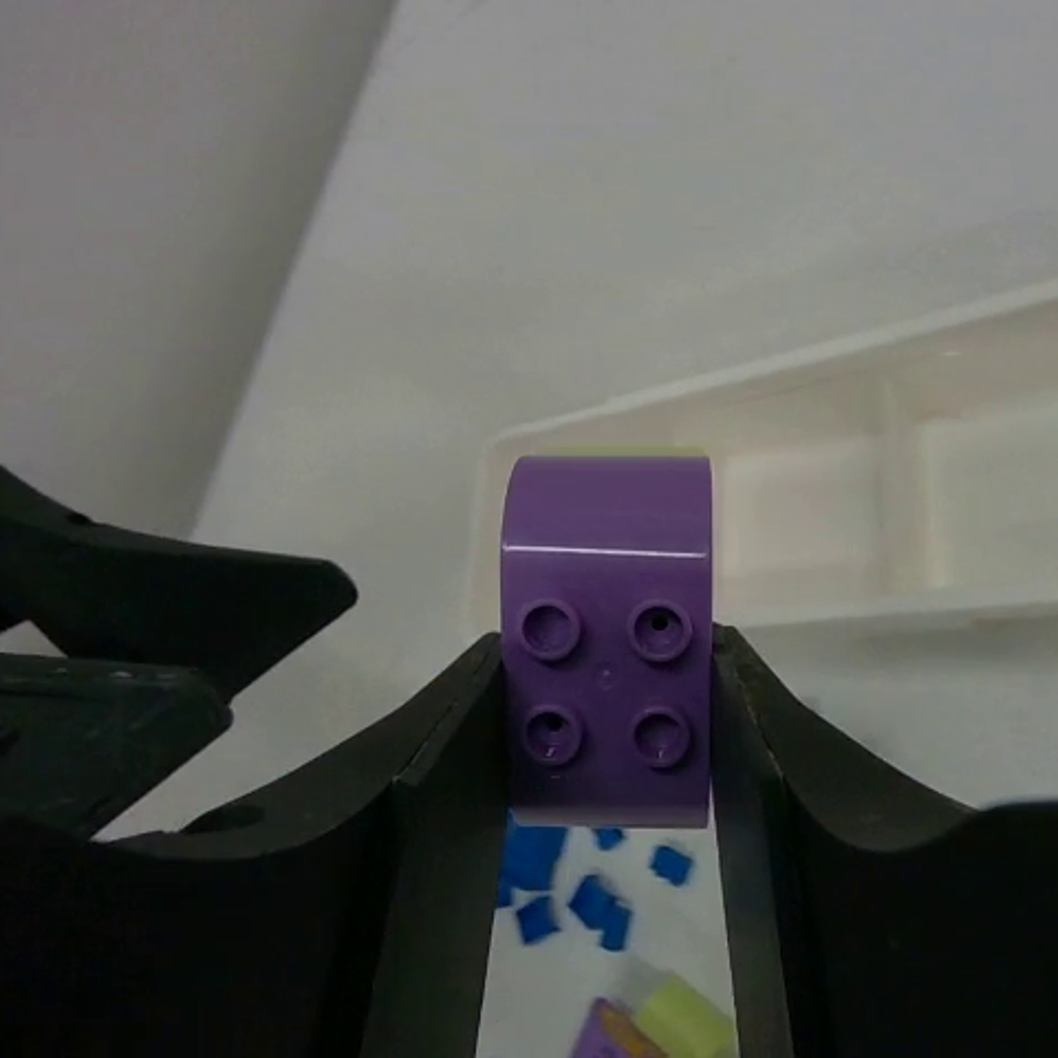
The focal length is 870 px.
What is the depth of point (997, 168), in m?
0.348
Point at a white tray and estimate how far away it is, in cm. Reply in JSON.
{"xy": [979, 461], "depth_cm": 31.7}
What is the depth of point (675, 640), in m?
0.130
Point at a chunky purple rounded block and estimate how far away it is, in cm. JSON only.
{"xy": [607, 534], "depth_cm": 13.1}
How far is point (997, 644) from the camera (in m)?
0.301
